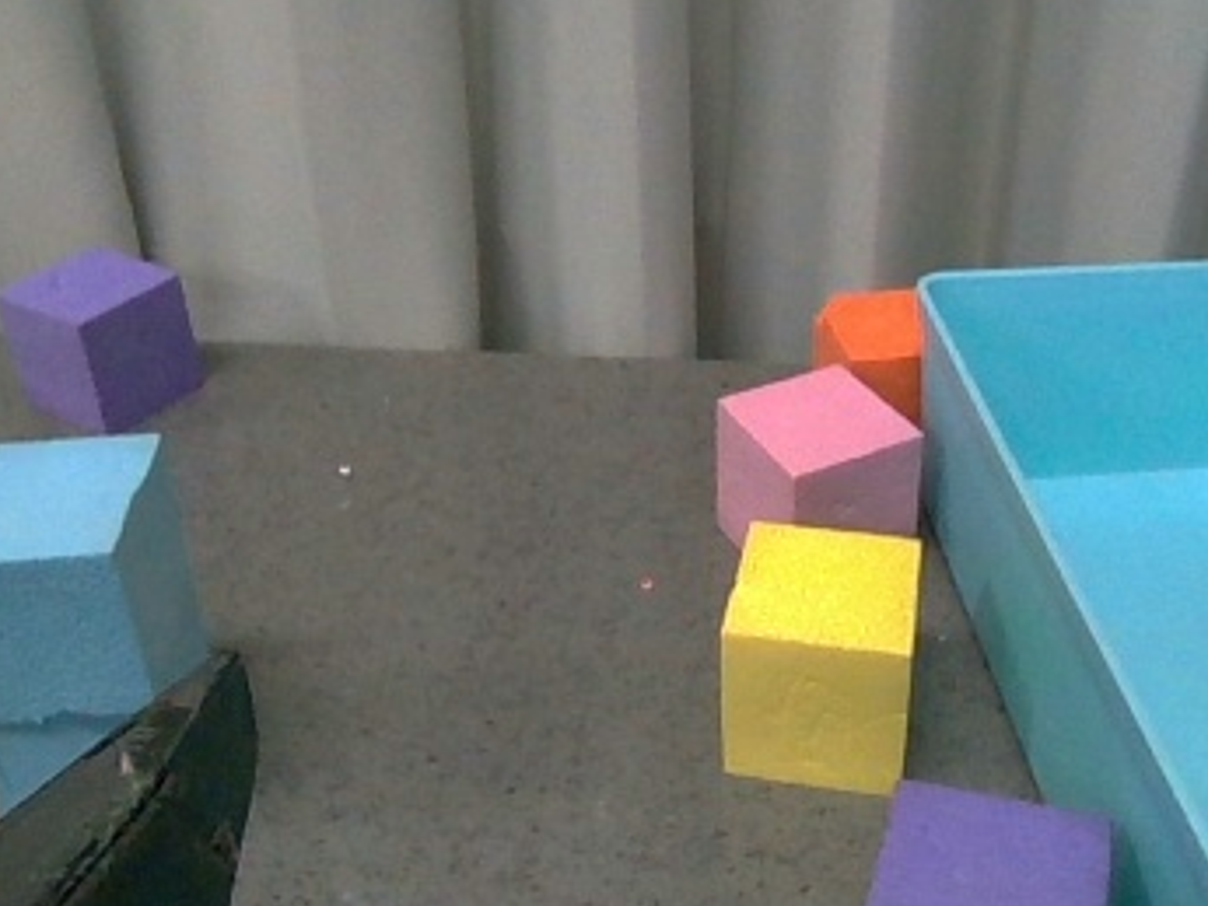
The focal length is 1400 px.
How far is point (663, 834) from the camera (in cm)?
44.2
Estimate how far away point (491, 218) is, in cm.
72.1
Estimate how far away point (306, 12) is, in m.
0.629
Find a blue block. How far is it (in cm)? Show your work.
Position in the image: (47, 571)
Endpoints: (43, 441), (65, 716)
Apparent span = √((65 − 43)² + (716 − 441)²) = 276 px
Physical span ≈ 8.3 cm
Distance = focal length × physical span / apparent span = 1400 × 8.3 / 276 = 42.1 cm
